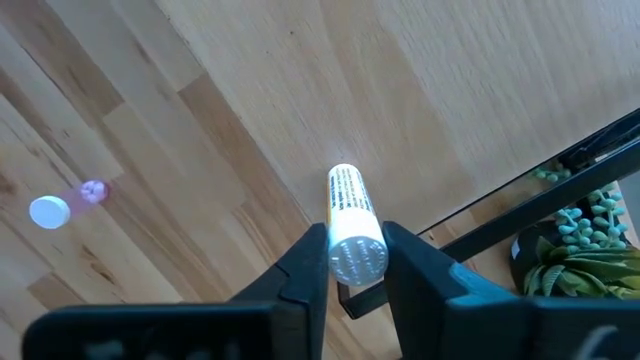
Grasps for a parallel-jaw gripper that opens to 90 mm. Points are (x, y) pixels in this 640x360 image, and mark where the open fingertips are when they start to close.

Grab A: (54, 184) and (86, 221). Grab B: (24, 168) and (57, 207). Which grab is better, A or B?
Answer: A

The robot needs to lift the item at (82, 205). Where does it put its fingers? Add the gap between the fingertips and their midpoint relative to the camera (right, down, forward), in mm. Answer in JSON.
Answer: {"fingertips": [[48, 181], [85, 226]], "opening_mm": 48, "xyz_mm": [-230, 21, 283]}

